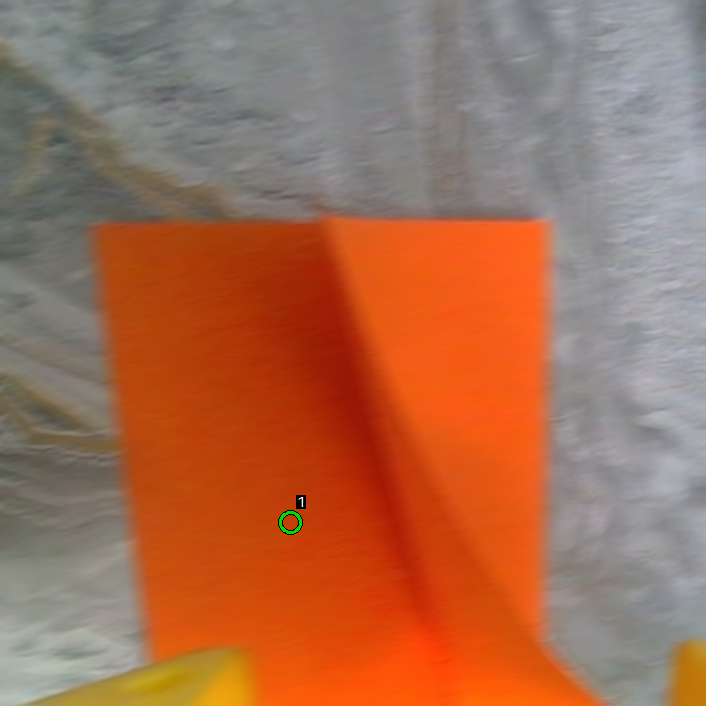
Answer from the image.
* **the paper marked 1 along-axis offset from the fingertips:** 44 millimeters
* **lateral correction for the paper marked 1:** left
